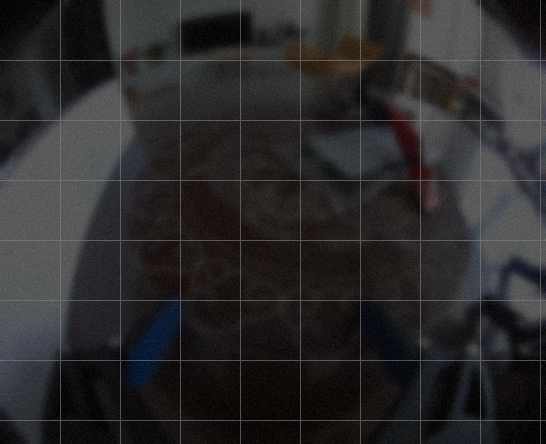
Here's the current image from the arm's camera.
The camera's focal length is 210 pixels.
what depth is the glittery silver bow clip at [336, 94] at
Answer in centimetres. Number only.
21.2
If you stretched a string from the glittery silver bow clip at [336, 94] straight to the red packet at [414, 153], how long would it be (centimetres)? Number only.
12.6
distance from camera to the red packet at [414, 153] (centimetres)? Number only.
15.8
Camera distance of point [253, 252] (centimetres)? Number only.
13.9
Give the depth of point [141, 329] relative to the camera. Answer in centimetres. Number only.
7.4
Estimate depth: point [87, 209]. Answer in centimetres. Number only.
15.2
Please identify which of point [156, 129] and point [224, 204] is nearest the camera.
point [224, 204]
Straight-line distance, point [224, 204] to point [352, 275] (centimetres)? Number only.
10.9
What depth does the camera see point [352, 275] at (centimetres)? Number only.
12.8
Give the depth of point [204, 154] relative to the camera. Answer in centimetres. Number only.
20.3
